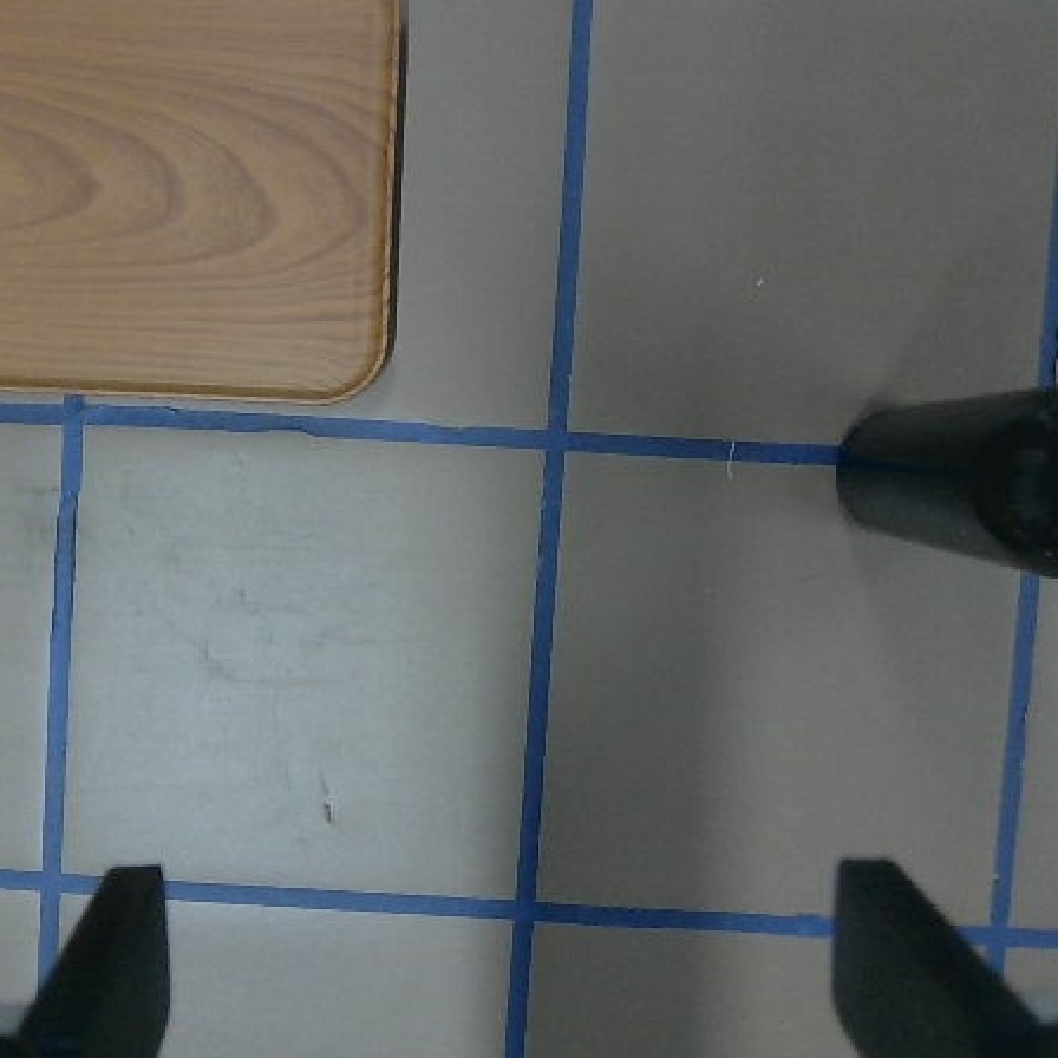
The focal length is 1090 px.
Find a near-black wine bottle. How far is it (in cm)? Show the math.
Location: (1040, 478)
Endpoints: (997, 395), (997, 560)
Size in pixels = 560 - 395 = 165 px
Physical size: about 6.3 cm
Distance = focal length * physical size / size in pixels = 1090 * 6.3 / 165 = 41.6 cm
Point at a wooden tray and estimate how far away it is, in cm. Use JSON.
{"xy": [88, 166], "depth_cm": 53.7}
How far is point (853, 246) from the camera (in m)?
0.538
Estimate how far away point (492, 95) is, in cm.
53.6
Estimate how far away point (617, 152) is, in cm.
53.7
